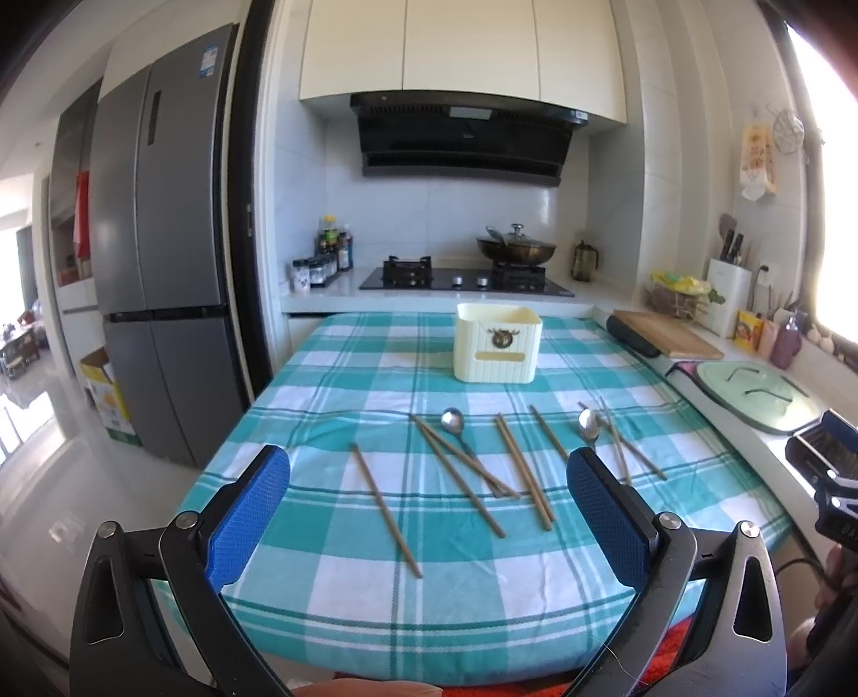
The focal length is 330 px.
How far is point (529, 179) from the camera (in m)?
1.256
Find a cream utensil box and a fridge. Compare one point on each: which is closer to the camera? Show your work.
Cream utensil box: at (496, 345), depth ≈ 59.1 cm
Fridge: at (156, 228), depth ≈ 80.5 cm
Depths: 59.1 < 80.5
Answer: cream utensil box
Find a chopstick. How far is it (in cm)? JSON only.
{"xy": [359, 455], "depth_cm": 43.2}
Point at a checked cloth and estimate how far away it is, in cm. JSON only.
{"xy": [326, 591], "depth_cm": 24.0}
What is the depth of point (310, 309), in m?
0.987
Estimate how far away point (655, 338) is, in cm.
65.8
